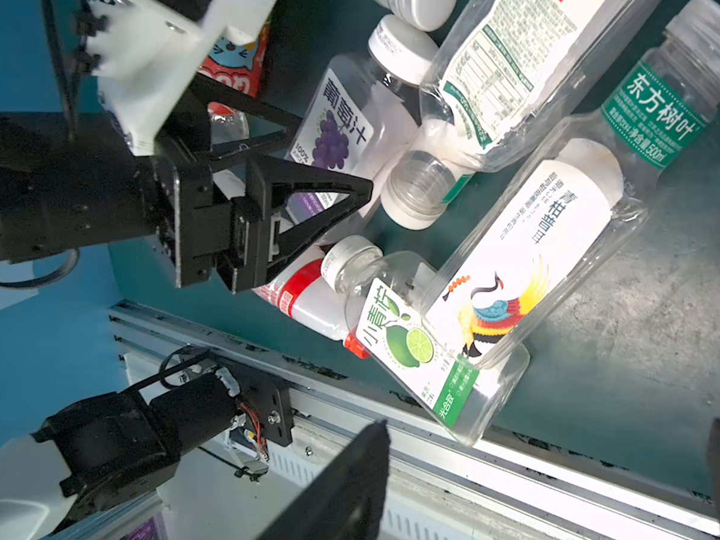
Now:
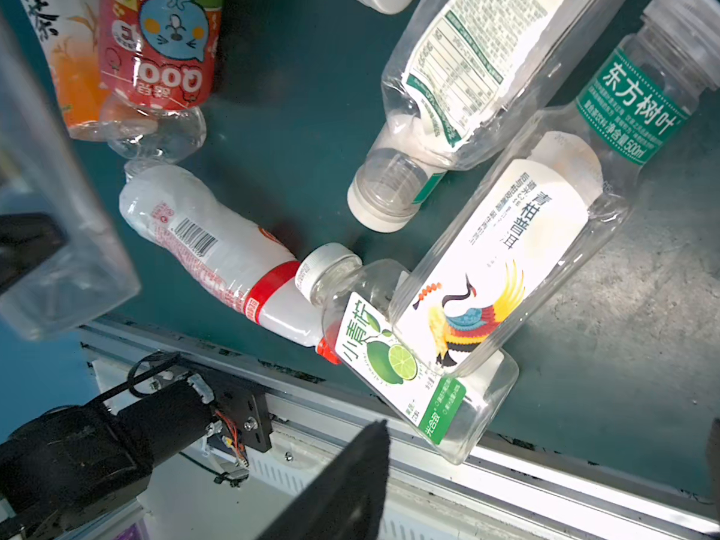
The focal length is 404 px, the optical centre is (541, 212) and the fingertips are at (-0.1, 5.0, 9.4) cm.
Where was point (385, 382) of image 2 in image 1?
[402, 366]
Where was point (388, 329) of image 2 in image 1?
[408, 314]
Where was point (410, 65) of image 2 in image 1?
[448, 73]
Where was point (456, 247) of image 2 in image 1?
[486, 241]
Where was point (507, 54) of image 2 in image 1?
[538, 65]
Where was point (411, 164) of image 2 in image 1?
[441, 166]
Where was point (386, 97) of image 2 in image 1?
[423, 103]
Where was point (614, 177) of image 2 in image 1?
[635, 179]
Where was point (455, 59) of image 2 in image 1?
[490, 68]
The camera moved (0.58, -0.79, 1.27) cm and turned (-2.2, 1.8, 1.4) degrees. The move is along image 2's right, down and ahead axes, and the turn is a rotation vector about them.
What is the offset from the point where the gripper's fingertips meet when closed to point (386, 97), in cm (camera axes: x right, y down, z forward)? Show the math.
In image 1: (423, 103)
Lens distortion: small
Corrected for the turn = (423, 103) rotated by (2.2, -1.8, -1.4) degrees = (405, 88)
Parallax in x = 405 - 386 = 19 px
Pixels from centre = 405 - 541 = -136 px
Depth = (focal length * move right - pixels from centre * move ahead) / parallax = (404 * 0.58 - (-136) * 1.27) / 19 = (234.32 - (-172.72)) / 19 = 407.04 / 19 = 21.4 cm
Right of the camera: about -8.2 cm
Down from the camera: about -5.7 cm
From the fingertips = (right, down, depth) - fingertips = (-8.2, -5.7, 21.4) - (-0.1, 5.0, 9.4) = (-8.1, -10.7, 12.0) cm
Between the fingers? no
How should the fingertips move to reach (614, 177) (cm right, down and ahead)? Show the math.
In image 1: (635, 179)
Lens distortion: small
Corrected for the turn = (635, 179) rotated by (2.2, -1.8, -1.4) degrees = (621, 161)
Parallax in y = 161 - 177 = -16 px
Pixels from centre = 161 - 212 = -51 px
Depth = (focal length * move down - pixels from centre * move ahead) / parallax = (404 * (-0.79) - (-51) * 1.27) / (-16) = (-319.16 - (-64.77)) / (-16) = -254.39 / (-16) = 15.9 cm
Right of the camera = (x - centre x) * depth / focal length = (614 - 541) * 15.9 / 404 = 2.9 cm
Down from the camera = (y - centre y) * depth / focal length = (177 - 212) * 15.9 / 404 = -1.4 cm
From the fingertips = (right, down, depth) - fingertips = (2.9, -1.4, 15.9) - (-0.1, 5.0, 9.4) = (3.0, -6.4, 6.5) cm
Between the fingers? no
